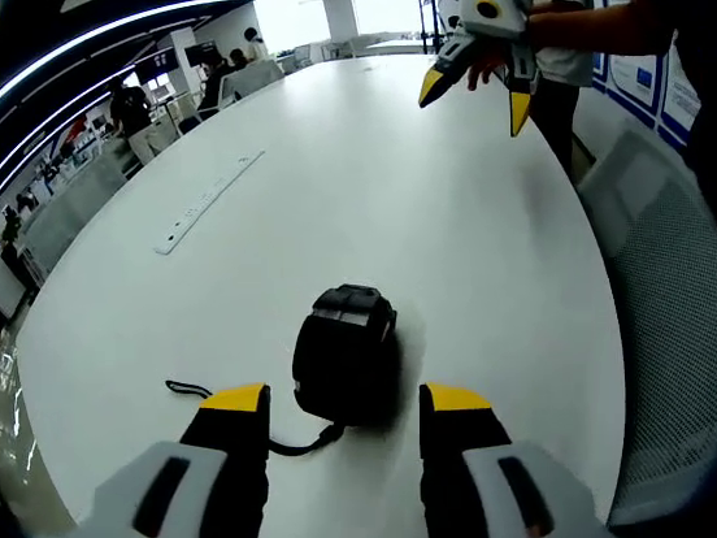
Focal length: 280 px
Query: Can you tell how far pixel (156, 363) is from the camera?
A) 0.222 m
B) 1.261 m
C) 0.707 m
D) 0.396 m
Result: A) 0.222 m
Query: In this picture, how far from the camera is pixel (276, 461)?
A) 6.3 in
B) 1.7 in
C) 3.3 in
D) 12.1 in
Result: A) 6.3 in
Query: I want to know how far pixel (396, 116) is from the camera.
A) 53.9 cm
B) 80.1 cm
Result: A) 53.9 cm
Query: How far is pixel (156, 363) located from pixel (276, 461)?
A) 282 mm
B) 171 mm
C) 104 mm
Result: B) 171 mm
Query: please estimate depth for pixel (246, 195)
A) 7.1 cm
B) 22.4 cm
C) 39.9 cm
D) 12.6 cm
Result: C) 39.9 cm
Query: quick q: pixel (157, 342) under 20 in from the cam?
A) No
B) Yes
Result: B) Yes
